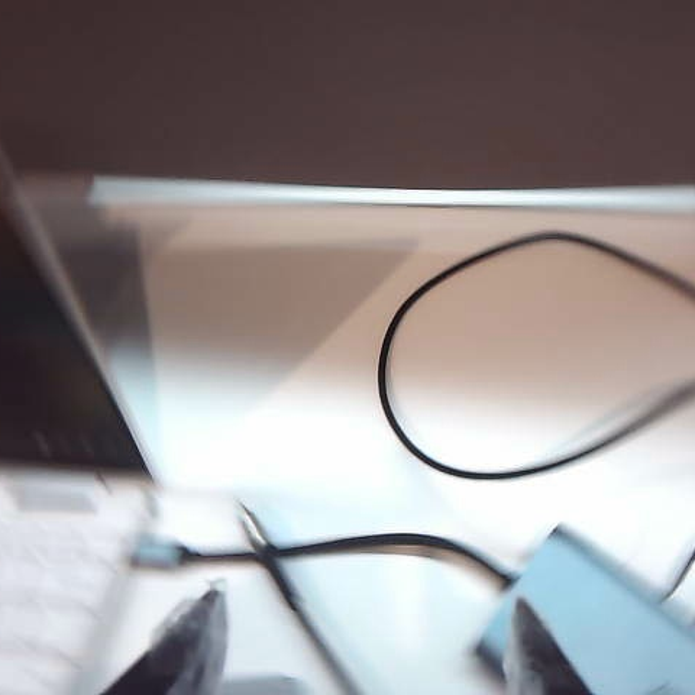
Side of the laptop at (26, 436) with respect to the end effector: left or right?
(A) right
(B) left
B

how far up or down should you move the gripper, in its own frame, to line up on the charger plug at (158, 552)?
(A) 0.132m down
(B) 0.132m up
A

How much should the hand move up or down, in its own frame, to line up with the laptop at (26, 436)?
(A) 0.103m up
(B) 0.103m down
B

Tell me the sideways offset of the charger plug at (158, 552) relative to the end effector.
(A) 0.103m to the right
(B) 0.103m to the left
B

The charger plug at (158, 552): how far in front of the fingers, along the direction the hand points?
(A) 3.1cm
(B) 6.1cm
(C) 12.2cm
C

